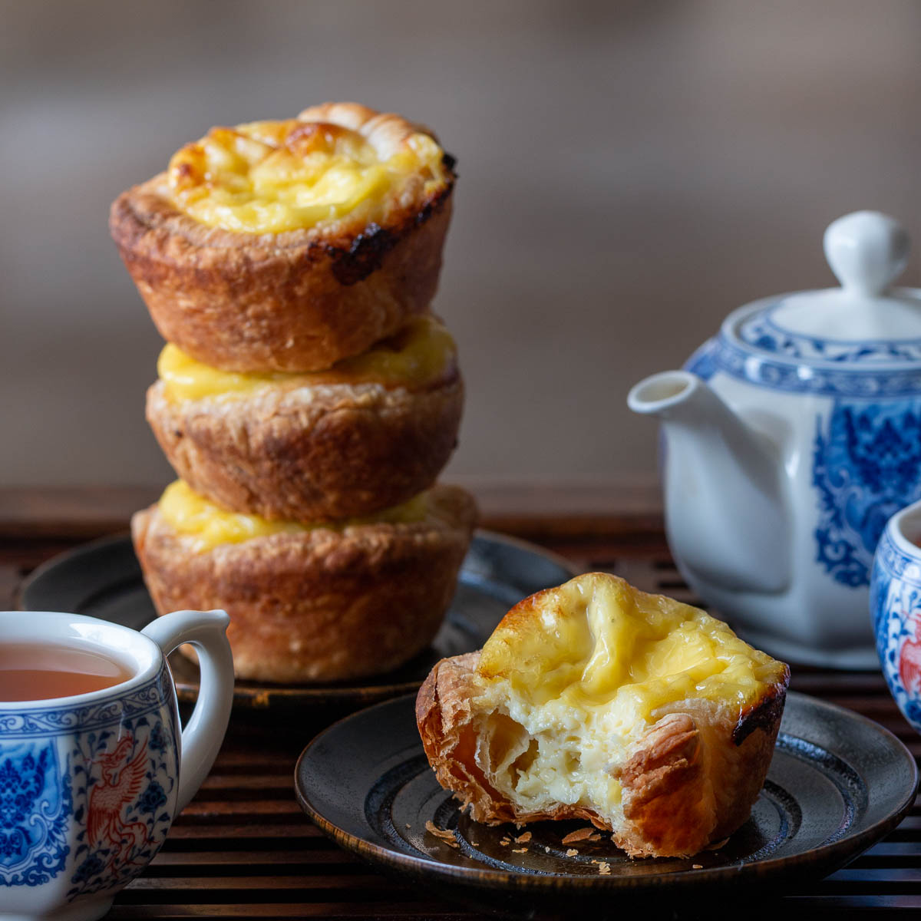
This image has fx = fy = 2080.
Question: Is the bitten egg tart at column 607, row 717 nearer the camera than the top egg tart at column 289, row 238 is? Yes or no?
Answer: yes

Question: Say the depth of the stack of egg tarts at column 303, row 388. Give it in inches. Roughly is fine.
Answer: about 18in

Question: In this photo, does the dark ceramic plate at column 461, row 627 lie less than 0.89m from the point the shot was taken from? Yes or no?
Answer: yes

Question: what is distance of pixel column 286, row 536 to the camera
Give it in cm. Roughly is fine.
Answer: about 47cm

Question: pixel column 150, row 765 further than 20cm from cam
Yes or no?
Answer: yes

